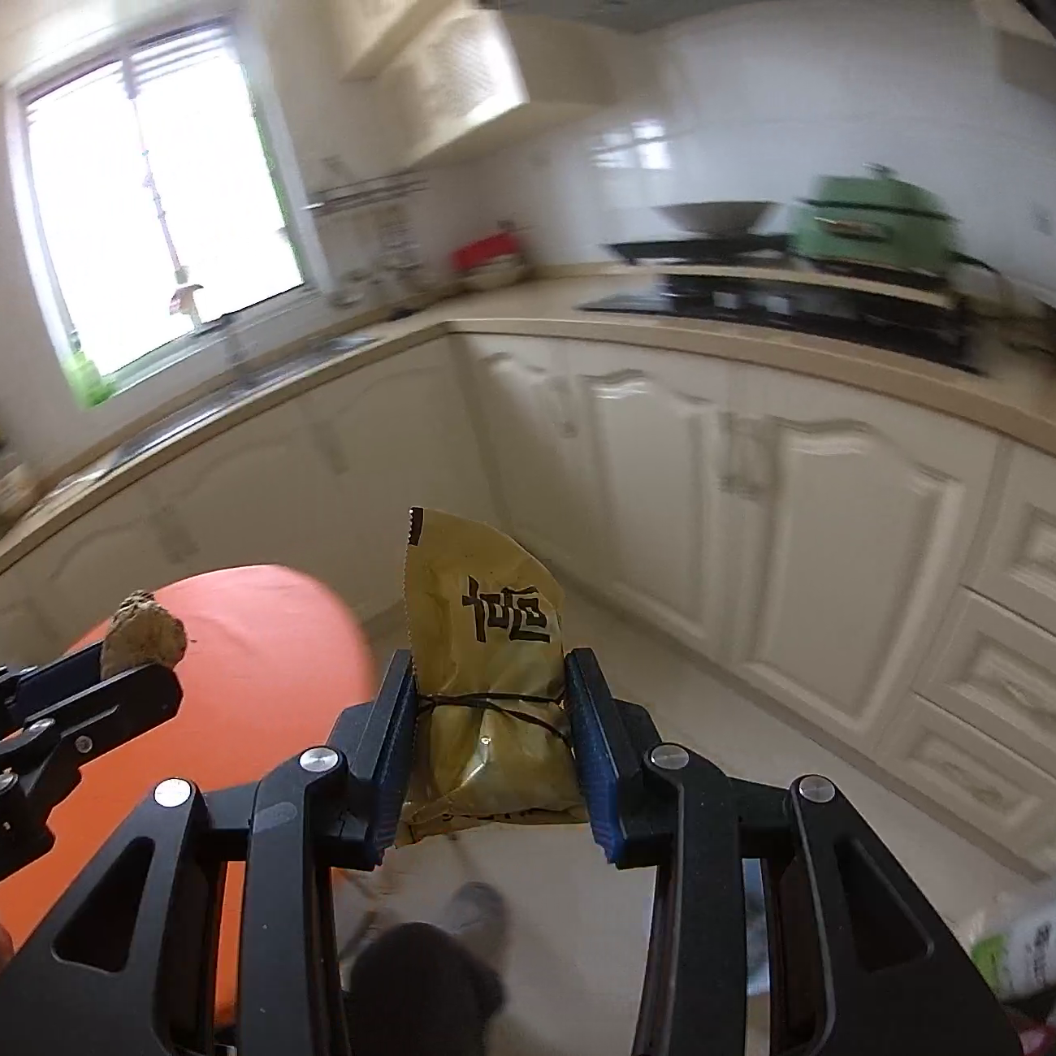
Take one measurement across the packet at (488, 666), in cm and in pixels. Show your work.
Actual size: about 3.4 cm
Edge pixels: (416, 674), (563, 659)
Size in pixels = sqrt((563 - 416)^2 + (674 - 659)^2) = 148 px
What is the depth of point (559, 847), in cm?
81.1
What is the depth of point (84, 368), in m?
1.10
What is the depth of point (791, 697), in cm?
81.1
